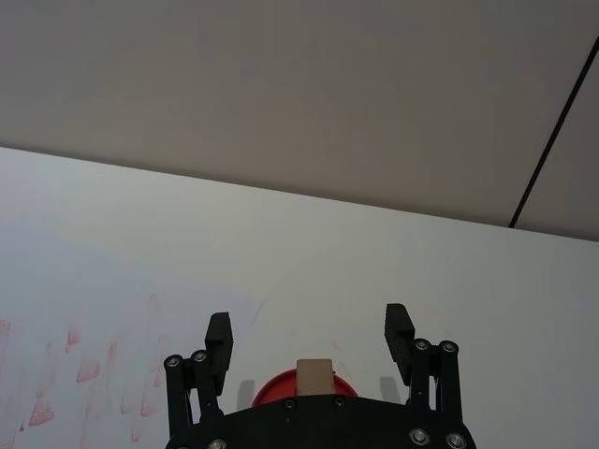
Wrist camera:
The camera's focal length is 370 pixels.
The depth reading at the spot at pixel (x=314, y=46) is 29.6 cm.
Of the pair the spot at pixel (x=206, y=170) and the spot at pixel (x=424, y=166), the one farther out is the spot at pixel (x=206, y=170).
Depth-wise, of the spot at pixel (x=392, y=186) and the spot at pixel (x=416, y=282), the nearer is the spot at pixel (x=416, y=282).
